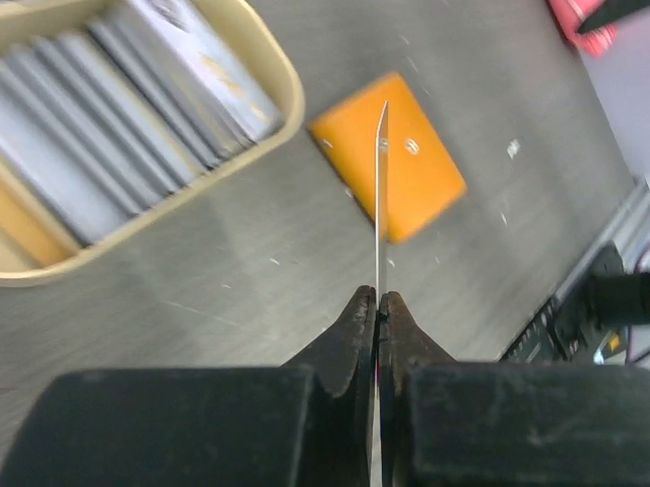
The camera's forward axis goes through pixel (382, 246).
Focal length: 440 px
Question: What are the coordinates, in centimeters, of the grey-white credit card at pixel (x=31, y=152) in a camera-centered frame with axes x right, y up, z backward?
Answer: (-15.3, 4.1, -19.0)

